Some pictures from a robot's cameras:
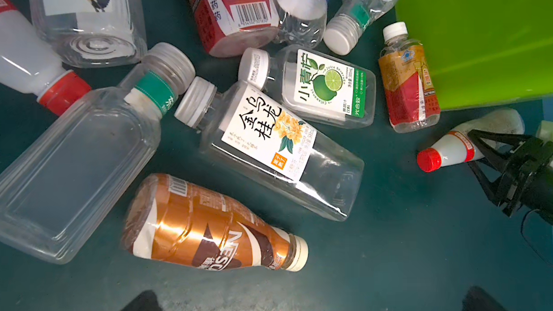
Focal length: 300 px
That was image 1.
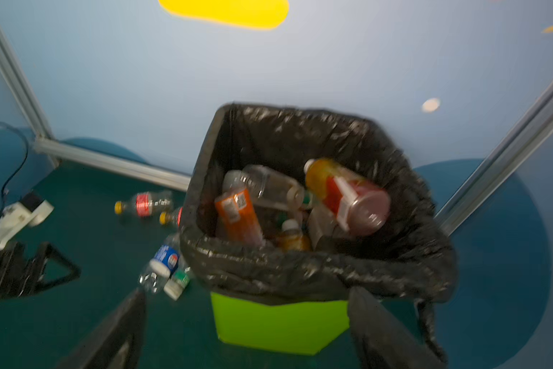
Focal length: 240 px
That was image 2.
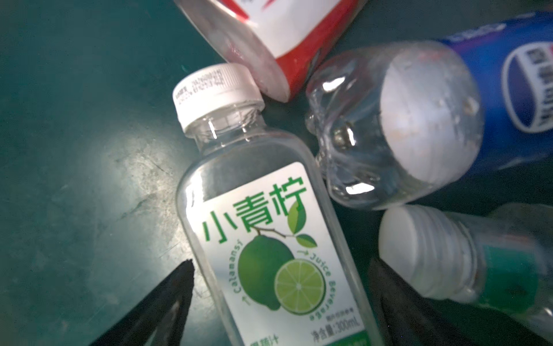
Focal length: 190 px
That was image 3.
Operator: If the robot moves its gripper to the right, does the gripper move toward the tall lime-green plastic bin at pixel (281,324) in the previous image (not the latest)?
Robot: Yes
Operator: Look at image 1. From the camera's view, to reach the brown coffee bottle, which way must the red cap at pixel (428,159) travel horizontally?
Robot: Left
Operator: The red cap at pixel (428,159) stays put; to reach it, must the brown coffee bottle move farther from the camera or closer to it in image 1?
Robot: Farther
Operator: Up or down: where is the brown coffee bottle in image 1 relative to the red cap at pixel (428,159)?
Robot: Down
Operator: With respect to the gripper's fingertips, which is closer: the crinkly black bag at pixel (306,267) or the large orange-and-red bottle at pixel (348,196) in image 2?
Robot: The crinkly black bag
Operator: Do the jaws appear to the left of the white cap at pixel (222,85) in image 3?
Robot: No
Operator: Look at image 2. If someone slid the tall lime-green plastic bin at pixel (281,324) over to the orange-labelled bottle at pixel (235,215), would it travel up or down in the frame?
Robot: Up
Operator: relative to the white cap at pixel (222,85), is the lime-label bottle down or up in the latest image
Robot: Down
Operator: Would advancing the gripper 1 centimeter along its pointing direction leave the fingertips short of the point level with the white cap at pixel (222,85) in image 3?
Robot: Yes
